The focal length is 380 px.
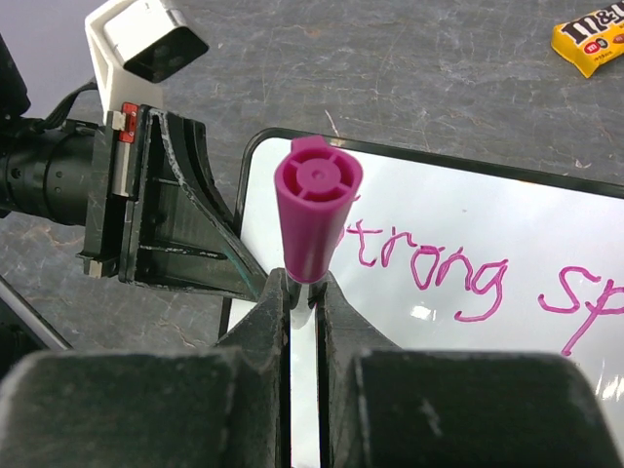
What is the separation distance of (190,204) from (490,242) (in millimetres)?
162

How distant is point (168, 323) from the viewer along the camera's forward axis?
335mm

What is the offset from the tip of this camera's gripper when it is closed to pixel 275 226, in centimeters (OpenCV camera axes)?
(-1.8, -2.3, 7.5)

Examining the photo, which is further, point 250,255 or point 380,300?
point 250,255

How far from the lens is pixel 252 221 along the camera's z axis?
0.23m

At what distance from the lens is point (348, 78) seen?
426mm

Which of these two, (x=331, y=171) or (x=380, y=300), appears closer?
(x=331, y=171)

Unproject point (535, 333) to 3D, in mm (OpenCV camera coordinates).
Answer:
(107, 47, 178)

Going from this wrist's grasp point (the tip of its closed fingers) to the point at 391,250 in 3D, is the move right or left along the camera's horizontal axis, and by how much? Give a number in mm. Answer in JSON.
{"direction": "right", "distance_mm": 45}

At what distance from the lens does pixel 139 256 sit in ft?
0.70

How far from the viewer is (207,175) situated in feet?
0.80

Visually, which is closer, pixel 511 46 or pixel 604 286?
pixel 604 286

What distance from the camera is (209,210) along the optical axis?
220mm

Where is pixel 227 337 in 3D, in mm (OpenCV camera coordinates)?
(-19, 24, 89)

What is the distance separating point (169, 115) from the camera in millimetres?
204

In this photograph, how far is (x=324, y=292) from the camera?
0.12 metres

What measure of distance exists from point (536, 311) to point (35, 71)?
2.118 feet

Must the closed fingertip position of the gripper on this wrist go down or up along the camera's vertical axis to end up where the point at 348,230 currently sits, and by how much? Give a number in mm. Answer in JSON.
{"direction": "up", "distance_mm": 20}

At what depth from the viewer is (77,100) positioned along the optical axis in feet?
1.68

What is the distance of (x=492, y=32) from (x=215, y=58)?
0.33 metres

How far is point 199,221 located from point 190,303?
0.14 meters

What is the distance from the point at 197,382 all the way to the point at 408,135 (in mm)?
369

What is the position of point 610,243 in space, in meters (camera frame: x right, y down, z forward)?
(0.130, 0.004, 0.163)

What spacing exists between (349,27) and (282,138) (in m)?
0.33

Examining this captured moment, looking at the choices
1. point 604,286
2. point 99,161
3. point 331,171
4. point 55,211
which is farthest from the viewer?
point 55,211

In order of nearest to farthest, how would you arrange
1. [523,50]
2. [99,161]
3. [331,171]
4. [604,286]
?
[331,171], [604,286], [99,161], [523,50]

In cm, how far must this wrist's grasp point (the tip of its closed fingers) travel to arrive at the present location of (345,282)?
6.7
